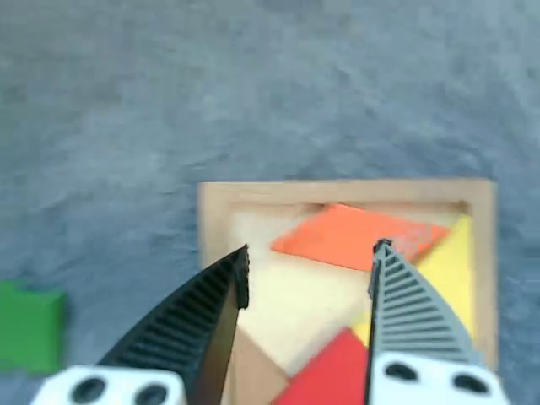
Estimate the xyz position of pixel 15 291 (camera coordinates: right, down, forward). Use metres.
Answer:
(-0.113, 0.040, 0.171)

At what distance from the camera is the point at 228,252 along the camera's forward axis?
16.7 cm

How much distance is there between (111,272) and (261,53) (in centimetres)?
12.1

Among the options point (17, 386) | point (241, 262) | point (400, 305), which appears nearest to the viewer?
point (400, 305)

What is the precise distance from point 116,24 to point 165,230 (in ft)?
0.32

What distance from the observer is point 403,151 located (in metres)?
0.17

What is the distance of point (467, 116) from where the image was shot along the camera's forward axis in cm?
16.4

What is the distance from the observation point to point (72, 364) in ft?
0.58

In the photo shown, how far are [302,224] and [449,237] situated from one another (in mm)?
60

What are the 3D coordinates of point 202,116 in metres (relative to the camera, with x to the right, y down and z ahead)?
(-0.030, -0.039, 0.174)

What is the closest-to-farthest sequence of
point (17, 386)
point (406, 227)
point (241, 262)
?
point (241, 262)
point (406, 227)
point (17, 386)

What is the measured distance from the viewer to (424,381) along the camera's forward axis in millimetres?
71

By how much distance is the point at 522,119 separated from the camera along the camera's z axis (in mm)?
162

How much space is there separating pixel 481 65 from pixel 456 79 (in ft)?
0.04

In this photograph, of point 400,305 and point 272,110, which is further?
point 272,110

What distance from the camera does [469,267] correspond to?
15.6cm

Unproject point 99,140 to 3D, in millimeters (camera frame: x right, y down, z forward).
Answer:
(-79, -29, 178)

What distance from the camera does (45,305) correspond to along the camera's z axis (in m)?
0.17

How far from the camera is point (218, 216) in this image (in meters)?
0.17

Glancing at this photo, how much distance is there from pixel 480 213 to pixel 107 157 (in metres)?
0.16

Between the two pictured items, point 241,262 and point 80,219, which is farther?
point 80,219

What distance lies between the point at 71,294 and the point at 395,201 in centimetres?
15.3

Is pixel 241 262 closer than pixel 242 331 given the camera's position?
Yes
